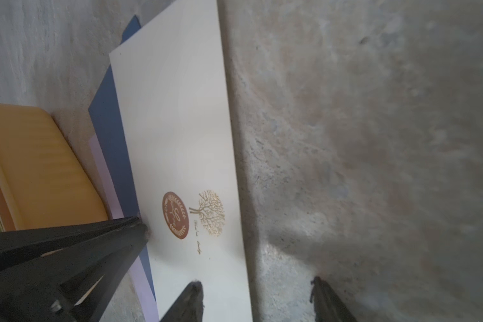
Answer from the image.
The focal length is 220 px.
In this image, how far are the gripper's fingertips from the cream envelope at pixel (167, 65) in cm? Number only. 12.3
